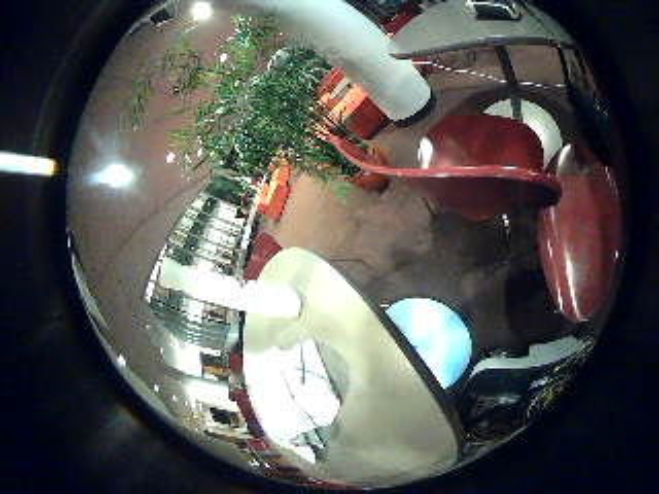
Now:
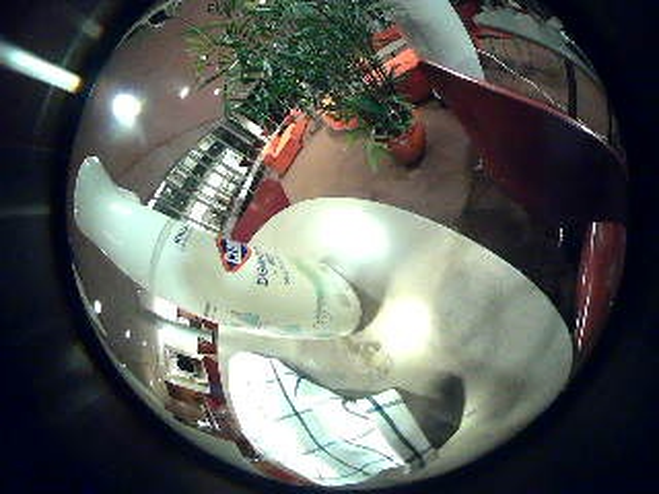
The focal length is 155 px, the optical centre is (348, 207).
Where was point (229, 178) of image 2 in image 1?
[228, 231]
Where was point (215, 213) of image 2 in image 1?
[220, 267]
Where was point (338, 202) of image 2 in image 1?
[292, 251]
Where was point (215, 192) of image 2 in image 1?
[216, 247]
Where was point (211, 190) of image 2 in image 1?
[212, 246]
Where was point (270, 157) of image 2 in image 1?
[262, 206]
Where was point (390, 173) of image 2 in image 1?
[365, 200]
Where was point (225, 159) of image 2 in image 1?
[220, 213]
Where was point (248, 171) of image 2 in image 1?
[245, 222]
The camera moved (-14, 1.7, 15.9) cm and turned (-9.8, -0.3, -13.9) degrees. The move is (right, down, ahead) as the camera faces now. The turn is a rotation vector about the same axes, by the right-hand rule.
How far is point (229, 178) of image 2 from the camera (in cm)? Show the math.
Same point in image 1: (228, 231)
Lens distortion: too large to triangulate
Depth by eye ~ 439.9 cm
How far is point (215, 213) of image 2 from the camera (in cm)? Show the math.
Same point in image 1: (220, 267)
Lens distortion: too large to triangulate
Depth by eye ~ 375.7 cm
